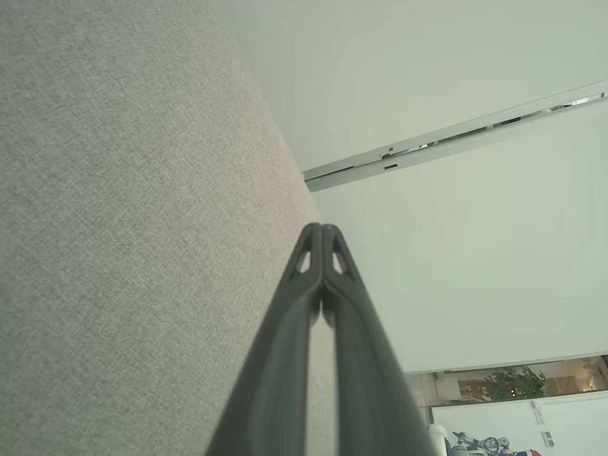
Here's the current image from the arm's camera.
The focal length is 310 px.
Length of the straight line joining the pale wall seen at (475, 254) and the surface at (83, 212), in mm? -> That's roughly 1058 millimeters.
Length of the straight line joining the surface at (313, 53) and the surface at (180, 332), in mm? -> That's roughly 687 millimeters.
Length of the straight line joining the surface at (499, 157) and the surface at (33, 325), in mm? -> That's roughly 939 millimeters.
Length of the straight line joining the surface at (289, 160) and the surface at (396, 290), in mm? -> That's roughly 816 millimeters.
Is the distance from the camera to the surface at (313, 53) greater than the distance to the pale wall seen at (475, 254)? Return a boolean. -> False
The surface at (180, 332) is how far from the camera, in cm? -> Around 20.9 centimeters.
